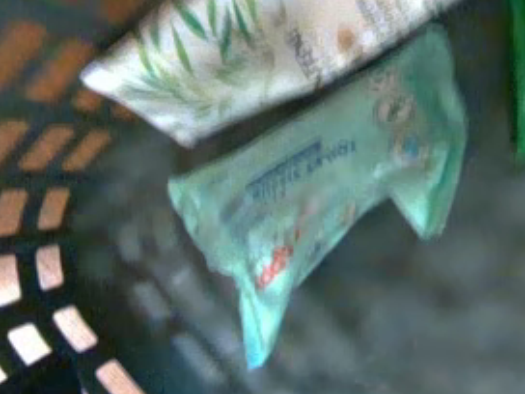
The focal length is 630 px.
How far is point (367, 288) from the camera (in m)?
0.259
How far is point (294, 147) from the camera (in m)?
0.222
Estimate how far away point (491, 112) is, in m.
0.248
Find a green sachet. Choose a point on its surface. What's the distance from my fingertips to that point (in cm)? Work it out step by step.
Where the fingertips would meet: pixel (350, 383), depth ≈ 9.5 cm
Green sachet: pixel (271, 201), depth ≈ 21.9 cm
Forward = object depth − fingertip depth = 21.9 − 9.5 = 12.4 cm
Right of the fingertips ≈ -2.9 cm
Down from the fingertips ≈ -2.0 cm
Total distance = √(forward² + right² + down²) = √(12.4² + (-2.9)² + (-2.0)²) = 12.9 cm
